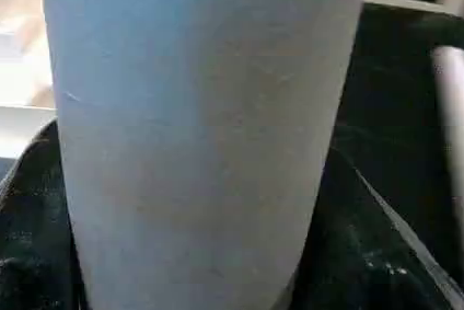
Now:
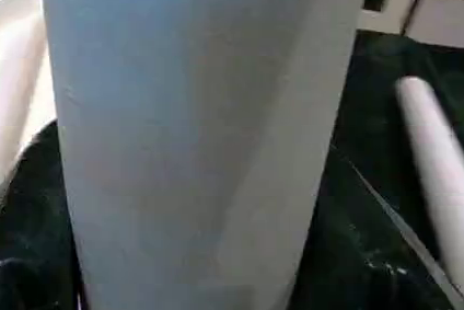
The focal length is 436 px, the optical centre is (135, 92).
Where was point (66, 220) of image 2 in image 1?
on the gripper
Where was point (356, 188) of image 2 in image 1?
on the gripper
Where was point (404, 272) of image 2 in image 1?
on the gripper
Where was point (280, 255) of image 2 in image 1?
on the gripper
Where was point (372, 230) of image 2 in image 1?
on the gripper
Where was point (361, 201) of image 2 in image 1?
on the gripper
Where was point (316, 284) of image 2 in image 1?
on the gripper
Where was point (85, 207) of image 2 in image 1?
on the gripper
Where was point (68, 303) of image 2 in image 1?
on the gripper
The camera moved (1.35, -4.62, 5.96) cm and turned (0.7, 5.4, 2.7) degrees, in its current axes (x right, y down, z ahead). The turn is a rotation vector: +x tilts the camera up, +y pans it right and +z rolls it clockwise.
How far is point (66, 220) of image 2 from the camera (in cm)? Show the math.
Same point in image 1: it moves with the camera, so can't triangulate
Depth by eye ≈ 6.9 cm
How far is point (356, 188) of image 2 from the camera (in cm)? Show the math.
Same point in image 1: it moves with the camera, so can't triangulate
Depth by eye ≈ 7.2 cm
